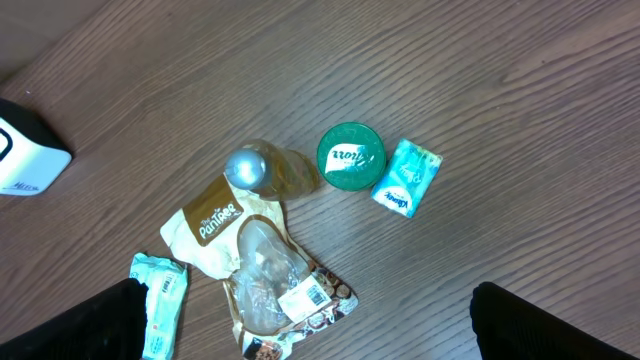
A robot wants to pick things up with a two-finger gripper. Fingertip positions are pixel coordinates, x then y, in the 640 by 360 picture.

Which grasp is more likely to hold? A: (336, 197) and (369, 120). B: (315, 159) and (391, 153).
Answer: A

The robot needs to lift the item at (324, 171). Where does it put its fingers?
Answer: [[333, 122], [371, 196]]

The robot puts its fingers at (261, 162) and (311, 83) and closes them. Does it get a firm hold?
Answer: No

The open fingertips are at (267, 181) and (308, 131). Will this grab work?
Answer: No

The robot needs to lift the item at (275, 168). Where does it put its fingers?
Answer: [[263, 206], [271, 127]]

